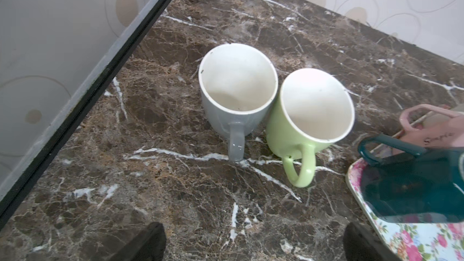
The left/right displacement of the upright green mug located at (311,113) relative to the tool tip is 3 in right.
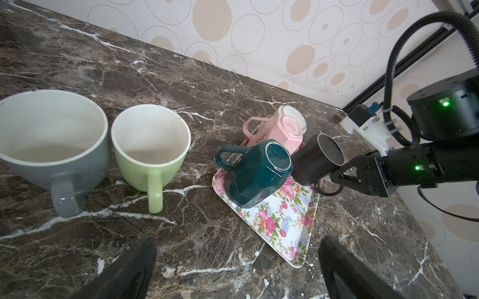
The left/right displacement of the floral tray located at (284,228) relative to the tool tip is 4 in right.
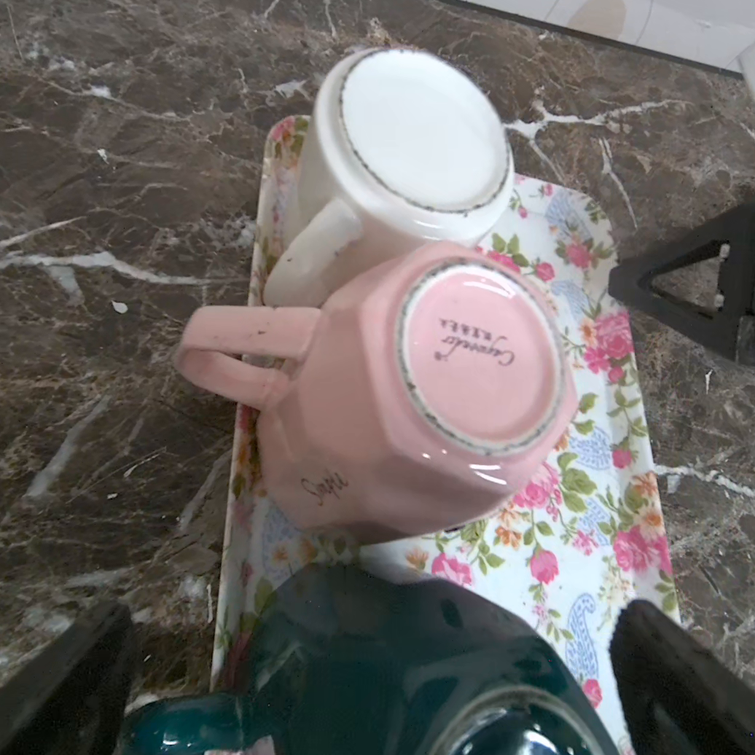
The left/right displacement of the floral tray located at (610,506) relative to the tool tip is 5 in right.
